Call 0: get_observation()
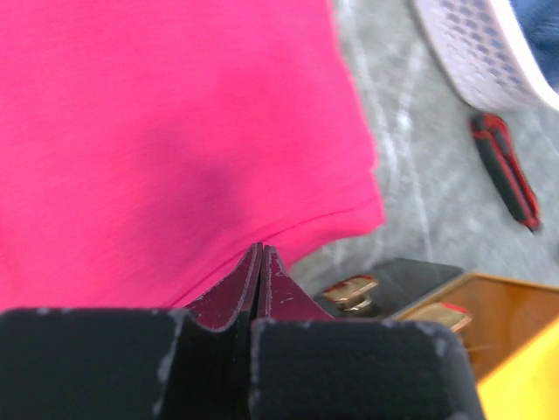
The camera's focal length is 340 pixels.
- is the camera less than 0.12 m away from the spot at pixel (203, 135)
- nope
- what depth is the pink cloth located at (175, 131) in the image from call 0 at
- The depth is 0.20 m.
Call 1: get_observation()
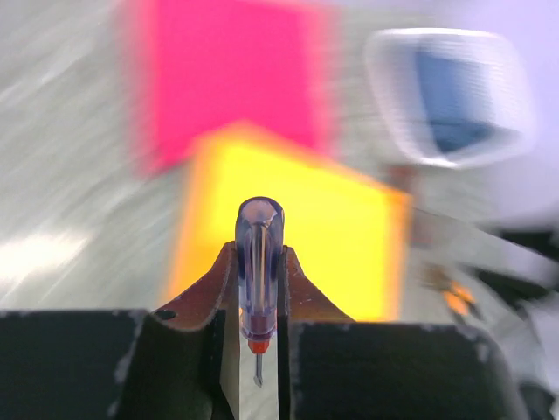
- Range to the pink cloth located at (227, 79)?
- Roughly 0.45 m.
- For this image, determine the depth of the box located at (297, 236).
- About 0.34 m.
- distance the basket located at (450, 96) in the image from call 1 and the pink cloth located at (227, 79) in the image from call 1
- approx 0.47 m
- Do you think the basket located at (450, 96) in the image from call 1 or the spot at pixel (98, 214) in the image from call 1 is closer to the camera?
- The spot at pixel (98, 214) in the image from call 1 is nearer.
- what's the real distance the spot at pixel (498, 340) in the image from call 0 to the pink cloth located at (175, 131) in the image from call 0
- approx 0.20 m
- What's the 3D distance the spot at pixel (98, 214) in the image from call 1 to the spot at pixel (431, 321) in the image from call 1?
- It's about 0.57 m.
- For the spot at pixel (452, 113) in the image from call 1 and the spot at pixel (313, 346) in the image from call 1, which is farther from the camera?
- The spot at pixel (452, 113) in the image from call 1 lies farther out.
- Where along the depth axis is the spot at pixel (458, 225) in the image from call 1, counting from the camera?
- Looks like 0.70 m.
